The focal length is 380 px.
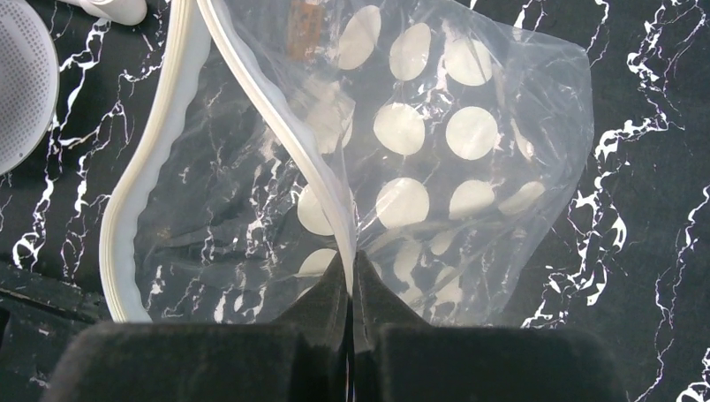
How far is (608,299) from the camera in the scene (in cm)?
31.9

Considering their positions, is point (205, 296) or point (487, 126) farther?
point (205, 296)

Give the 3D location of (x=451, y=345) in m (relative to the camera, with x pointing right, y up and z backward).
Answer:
(0.008, -0.013, -0.033)

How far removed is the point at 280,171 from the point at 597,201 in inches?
10.82

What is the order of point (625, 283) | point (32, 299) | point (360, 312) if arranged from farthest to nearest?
point (32, 299), point (625, 283), point (360, 312)

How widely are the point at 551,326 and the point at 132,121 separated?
41.7 cm

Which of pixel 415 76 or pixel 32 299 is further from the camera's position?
pixel 32 299

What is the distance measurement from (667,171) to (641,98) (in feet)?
0.21

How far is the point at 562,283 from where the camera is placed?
323 mm

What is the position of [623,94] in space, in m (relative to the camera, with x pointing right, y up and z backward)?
(0.227, 0.090, -0.323)

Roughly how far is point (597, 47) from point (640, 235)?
16.4cm

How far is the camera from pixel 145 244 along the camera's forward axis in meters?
0.35

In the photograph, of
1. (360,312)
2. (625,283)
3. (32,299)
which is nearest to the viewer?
(360,312)

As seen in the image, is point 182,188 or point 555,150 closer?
point 555,150

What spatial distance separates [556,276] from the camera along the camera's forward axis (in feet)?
1.06

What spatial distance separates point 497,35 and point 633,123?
137 mm

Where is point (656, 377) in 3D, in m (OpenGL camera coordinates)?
(0.253, -0.148, -0.315)

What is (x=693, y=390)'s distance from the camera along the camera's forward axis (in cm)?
31.2

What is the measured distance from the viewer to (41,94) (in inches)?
14.09

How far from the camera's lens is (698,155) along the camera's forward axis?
1.039ft

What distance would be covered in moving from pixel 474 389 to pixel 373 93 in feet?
1.05

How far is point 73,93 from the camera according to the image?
0.36 meters

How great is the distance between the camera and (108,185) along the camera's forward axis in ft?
1.16
